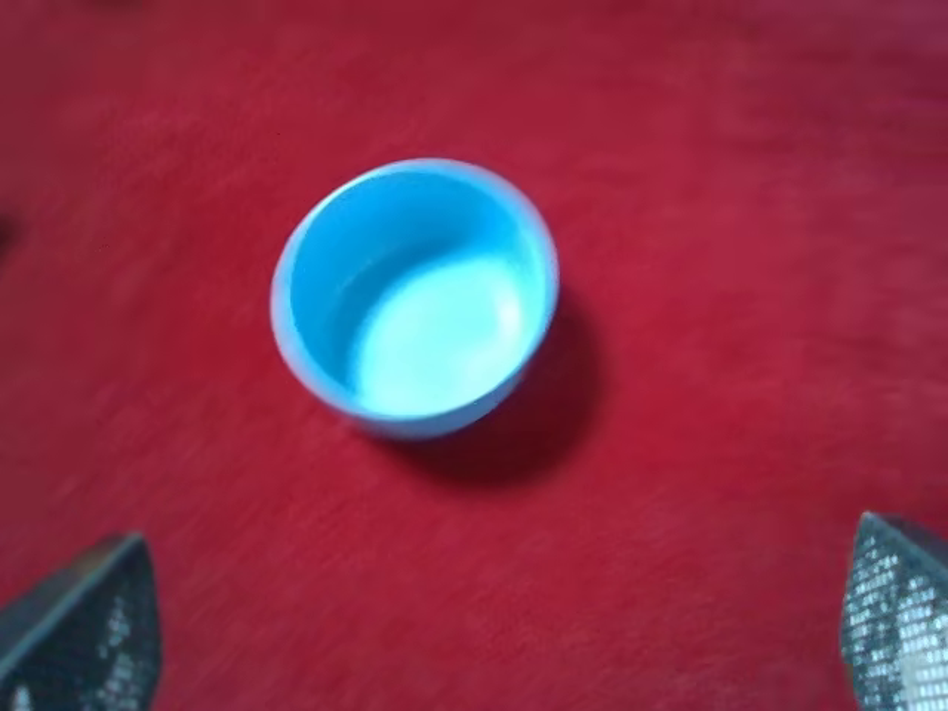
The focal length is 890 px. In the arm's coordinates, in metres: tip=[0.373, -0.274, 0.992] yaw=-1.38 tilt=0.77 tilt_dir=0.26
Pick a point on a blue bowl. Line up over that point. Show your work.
Blue bowl: pixel (285, 304)
Spot straight below the gripper: (526, 672)
Gap right in the picture: about -0.096 m
Gap up in the picture: about 0.143 m
Picture right, in the arm's axes = (cos(yaw), sin(yaw)) = (cos(-1.38), sin(-1.38)) = (0.190, -0.982)
Picture up, in the arm's axes = (-sin(yaw), cos(yaw)) = (0.982, 0.190)
Move = gap right * picture right + gap up * picture up = -0.096 * (0.190, -0.982) + 0.143 * (0.982, 0.190) = (0.122, 0.121) m
Target = tip + move = (0.373, -0.274) + (0.122, 0.121) = (0.495, -0.153) m
Distance to move = sqrt(0.122^2 + 0.121^2) = 0.172 m
Lined up before the move (within 0.02 m)? 0.172 >= 0.02, so no
